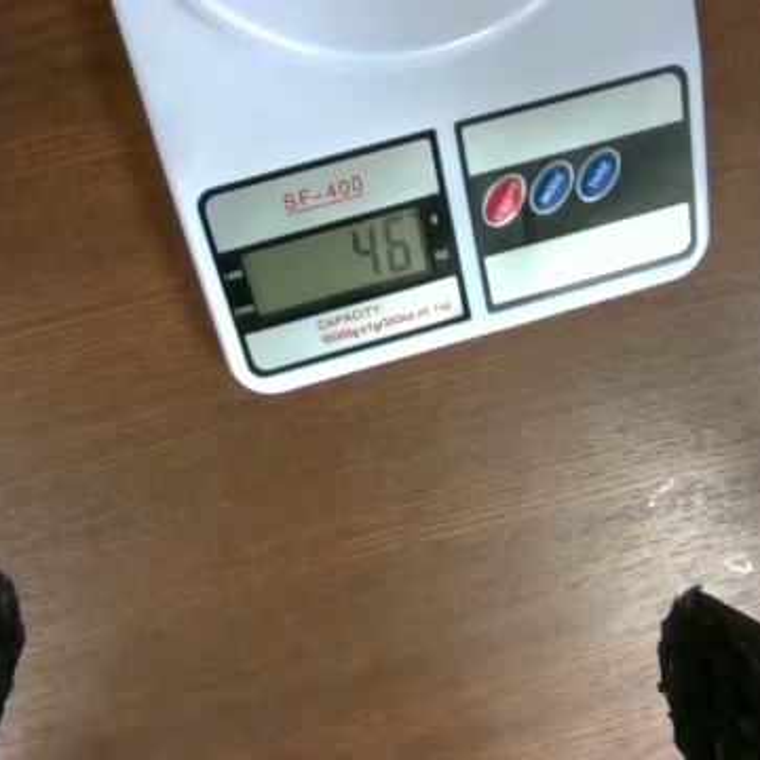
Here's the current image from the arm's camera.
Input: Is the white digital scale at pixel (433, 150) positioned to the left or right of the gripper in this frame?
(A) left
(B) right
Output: B
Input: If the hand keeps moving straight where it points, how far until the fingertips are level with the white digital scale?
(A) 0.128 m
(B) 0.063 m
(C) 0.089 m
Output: A
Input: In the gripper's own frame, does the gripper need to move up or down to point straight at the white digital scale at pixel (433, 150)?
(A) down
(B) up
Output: B
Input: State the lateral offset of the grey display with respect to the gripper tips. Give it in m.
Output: 0.003 m right.
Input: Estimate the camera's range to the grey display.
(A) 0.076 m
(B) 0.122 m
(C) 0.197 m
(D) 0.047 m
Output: C
